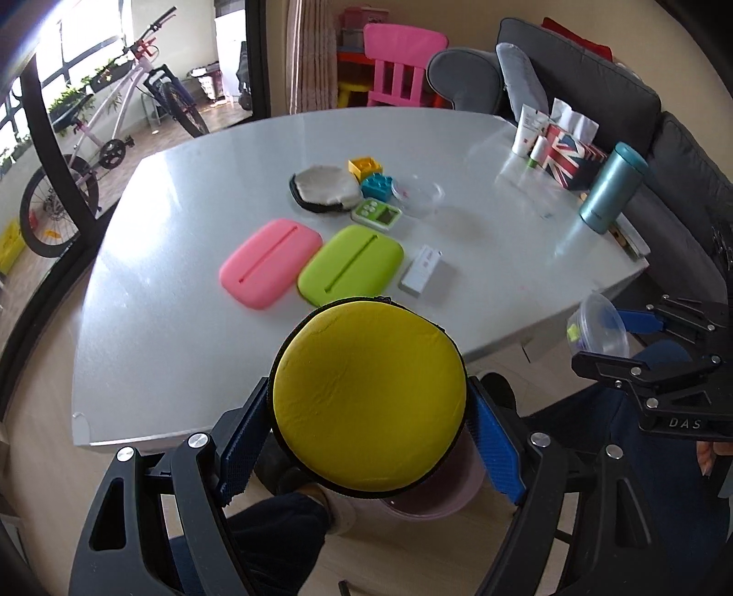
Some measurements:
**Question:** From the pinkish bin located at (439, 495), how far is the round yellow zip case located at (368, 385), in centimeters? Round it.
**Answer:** roughly 48 centimeters

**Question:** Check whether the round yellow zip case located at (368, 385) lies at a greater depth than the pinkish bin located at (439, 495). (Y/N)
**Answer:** N

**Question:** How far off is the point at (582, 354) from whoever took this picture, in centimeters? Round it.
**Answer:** I'd estimate 14 centimeters.

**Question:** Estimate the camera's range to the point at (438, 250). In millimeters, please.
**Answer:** Its depth is about 279 millimeters.

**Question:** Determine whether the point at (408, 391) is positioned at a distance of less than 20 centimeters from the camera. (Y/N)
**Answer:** Y

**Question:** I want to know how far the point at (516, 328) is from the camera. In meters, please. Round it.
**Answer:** Depth: 0.24 meters.

